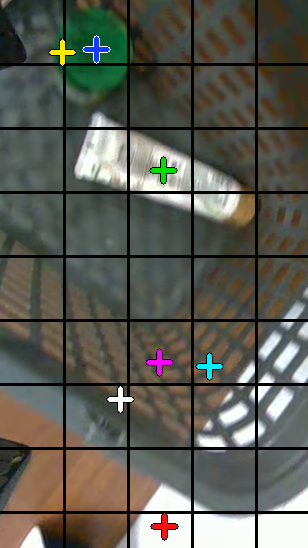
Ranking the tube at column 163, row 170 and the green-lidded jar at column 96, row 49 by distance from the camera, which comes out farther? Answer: The tube.
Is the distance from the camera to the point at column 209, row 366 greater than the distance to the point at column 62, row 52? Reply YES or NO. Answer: YES.
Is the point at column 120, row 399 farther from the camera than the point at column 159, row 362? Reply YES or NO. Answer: NO.
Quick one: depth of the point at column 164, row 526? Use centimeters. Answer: 55.8 centimetres.
